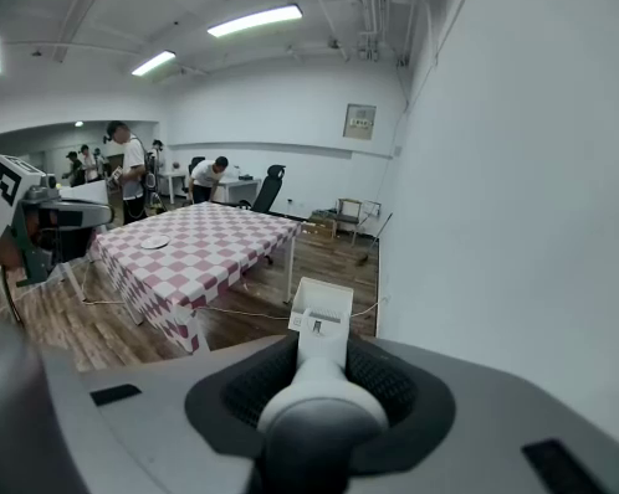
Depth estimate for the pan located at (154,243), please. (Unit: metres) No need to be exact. 0.8
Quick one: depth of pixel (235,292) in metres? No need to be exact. 1.7
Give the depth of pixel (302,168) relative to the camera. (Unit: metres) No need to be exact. 3.2
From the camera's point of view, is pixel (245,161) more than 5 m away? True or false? false
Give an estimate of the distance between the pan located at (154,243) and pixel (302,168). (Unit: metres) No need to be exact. 2.8
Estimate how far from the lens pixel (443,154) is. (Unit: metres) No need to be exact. 0.7
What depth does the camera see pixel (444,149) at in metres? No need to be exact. 0.7
